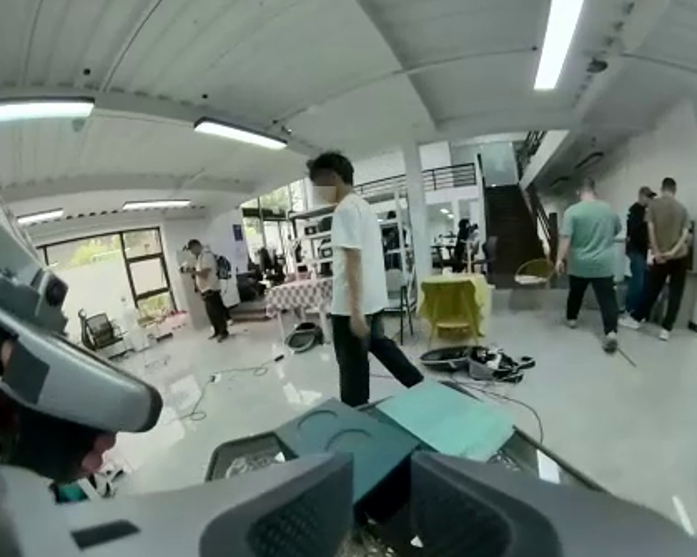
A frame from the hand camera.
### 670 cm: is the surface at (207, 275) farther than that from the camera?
Nope

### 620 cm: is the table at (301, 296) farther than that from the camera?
Nope

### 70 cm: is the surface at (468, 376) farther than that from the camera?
Yep

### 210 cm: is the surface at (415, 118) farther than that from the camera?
Yep

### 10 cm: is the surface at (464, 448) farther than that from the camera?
Yep

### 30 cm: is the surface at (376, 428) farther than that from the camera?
Yep

